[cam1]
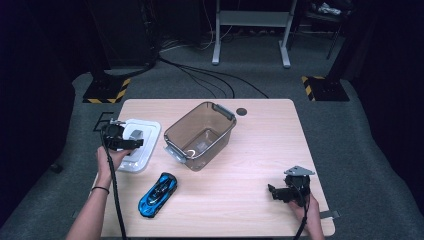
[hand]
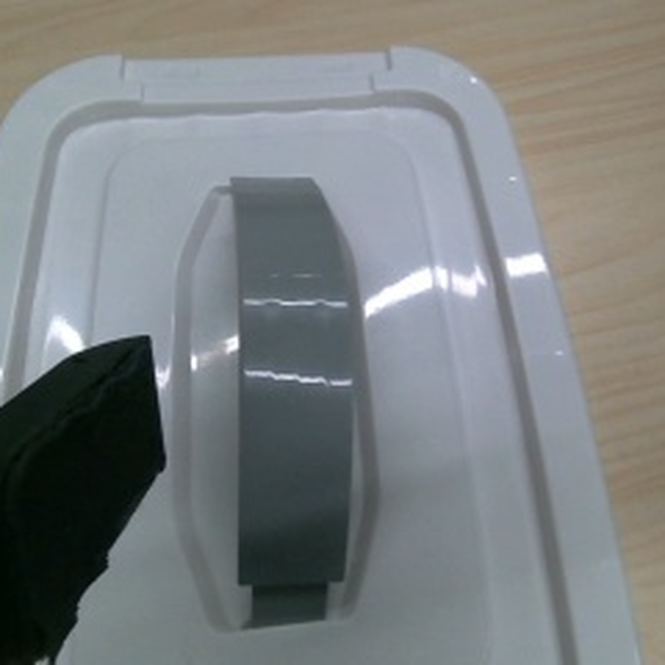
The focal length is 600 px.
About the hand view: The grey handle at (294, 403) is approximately 1 in in width.
